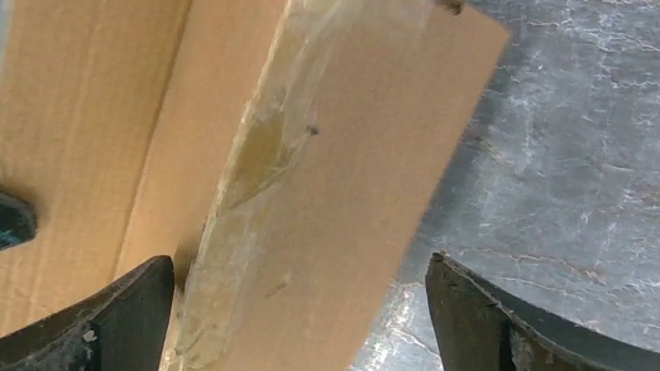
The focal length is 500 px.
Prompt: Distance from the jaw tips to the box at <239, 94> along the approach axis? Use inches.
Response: 1.1 in

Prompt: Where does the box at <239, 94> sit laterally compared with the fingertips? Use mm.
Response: left: 15 mm

